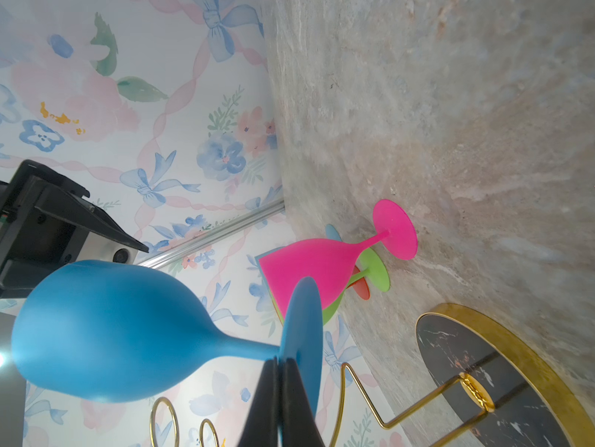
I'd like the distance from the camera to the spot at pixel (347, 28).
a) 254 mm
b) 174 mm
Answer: a
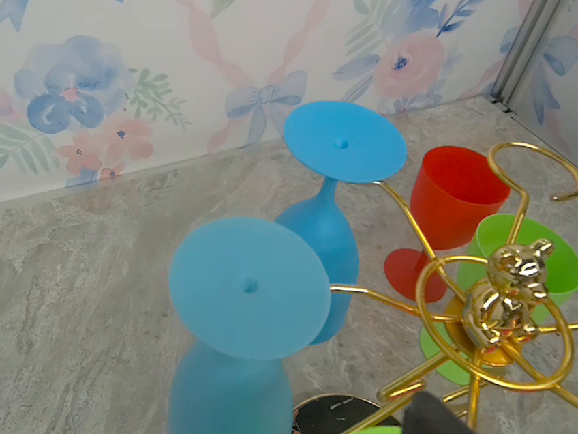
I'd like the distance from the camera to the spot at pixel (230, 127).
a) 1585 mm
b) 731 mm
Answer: b
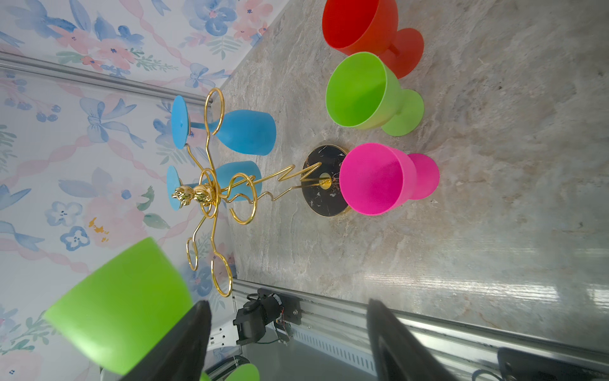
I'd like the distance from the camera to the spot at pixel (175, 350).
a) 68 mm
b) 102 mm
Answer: a
